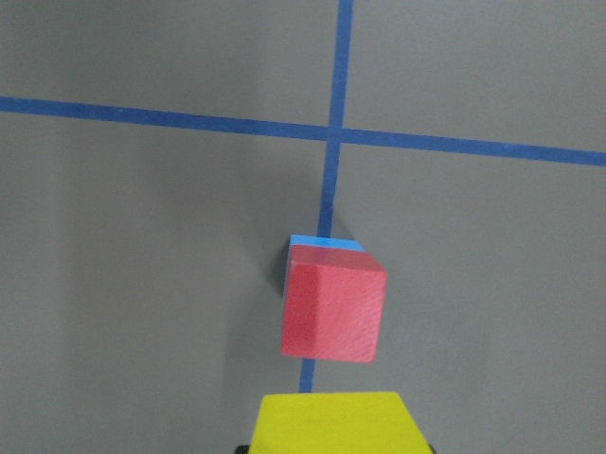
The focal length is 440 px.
<question>How do the red block and the point at (599,55) compare, which is closer to the camera?</question>
<answer>the red block</answer>
<question>What's the camera depth reading for the point at (8,378), in centimetres?</question>
<answer>roughly 30.8 cm</answer>
<question>Is there a blue block in this image? (Y/N)</question>
<answer>Y</answer>
